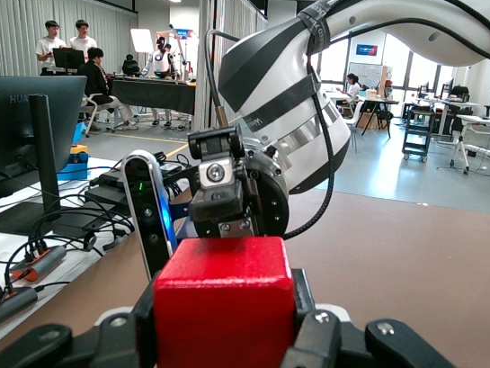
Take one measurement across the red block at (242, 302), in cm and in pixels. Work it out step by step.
Real size ≈ 4.6 cm
Edges: (154, 302), (294, 302)
Size in pixels = 294 − 154 = 140 px
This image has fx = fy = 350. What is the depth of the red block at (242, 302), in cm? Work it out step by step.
Distance = focal length × real size / size in pixels = 350 × 4.6 / 140 = 11.5 cm
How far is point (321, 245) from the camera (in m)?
0.952
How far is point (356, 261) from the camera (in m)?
0.877
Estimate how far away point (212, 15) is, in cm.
130.0
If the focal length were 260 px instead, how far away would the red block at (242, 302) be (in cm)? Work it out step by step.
Distance = focal length × real size / size in pixels = 260 × 4.6 / 140 = 8.5 cm
